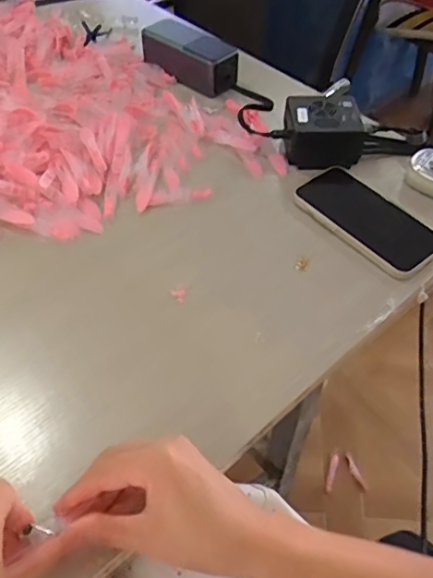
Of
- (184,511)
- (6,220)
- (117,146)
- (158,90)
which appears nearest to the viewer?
(184,511)

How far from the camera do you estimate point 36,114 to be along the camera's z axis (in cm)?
62.2

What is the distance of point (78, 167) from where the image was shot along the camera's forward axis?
57.0 cm

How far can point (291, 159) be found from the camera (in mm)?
592

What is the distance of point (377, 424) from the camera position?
1.18 metres

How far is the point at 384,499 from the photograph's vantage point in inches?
44.11

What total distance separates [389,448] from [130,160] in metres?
0.84

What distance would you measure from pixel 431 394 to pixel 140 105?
1.03m

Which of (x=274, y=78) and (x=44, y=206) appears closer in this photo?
(x=44, y=206)

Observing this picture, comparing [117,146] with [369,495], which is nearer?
[117,146]

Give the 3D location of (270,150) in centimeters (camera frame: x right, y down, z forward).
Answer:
(6.0, -15.1, 60.5)

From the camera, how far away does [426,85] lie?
202.1 cm

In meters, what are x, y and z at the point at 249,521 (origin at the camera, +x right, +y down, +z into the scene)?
(0.020, 0.135, 0.335)

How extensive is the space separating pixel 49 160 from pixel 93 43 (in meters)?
0.25

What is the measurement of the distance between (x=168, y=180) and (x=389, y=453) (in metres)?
0.82

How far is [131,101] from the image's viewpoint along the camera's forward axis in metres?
0.67

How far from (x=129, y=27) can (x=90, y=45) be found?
0.300ft

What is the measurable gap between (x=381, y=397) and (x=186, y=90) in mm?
817

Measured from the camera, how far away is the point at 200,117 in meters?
0.63

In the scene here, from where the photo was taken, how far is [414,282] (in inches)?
19.48

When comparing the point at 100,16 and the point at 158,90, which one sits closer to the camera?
the point at 158,90

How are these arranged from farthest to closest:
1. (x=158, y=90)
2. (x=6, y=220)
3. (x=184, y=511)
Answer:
1. (x=158, y=90)
2. (x=6, y=220)
3. (x=184, y=511)

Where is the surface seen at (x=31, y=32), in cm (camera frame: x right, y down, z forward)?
(-24.8, -34.5, 74.4)
